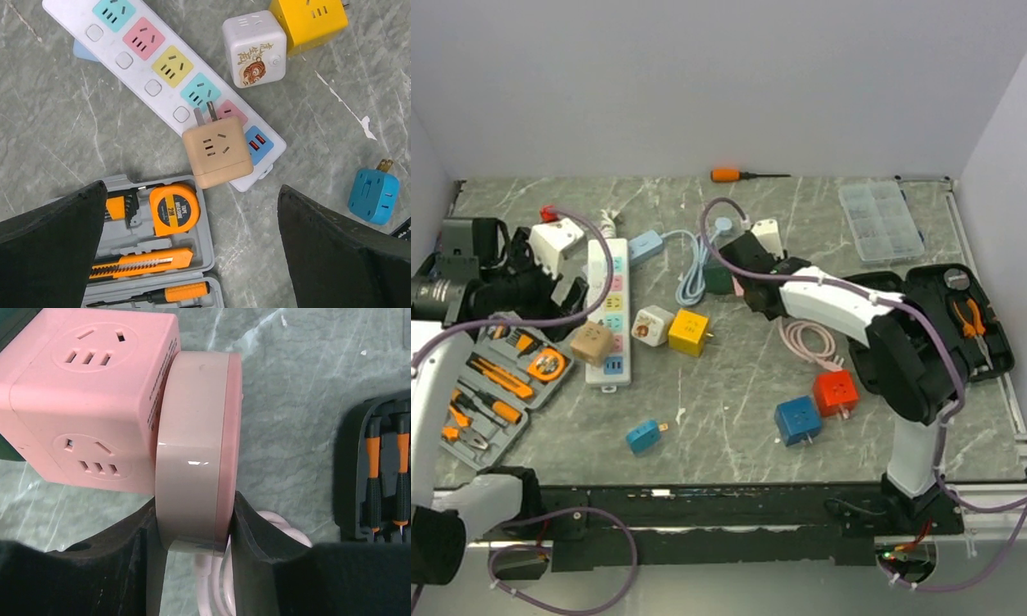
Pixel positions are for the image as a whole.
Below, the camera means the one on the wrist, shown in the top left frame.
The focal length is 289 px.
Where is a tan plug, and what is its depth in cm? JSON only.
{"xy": [217, 150], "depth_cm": 26.7}
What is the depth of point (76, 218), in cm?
11.3
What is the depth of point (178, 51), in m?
0.311
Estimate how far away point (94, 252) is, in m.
0.132
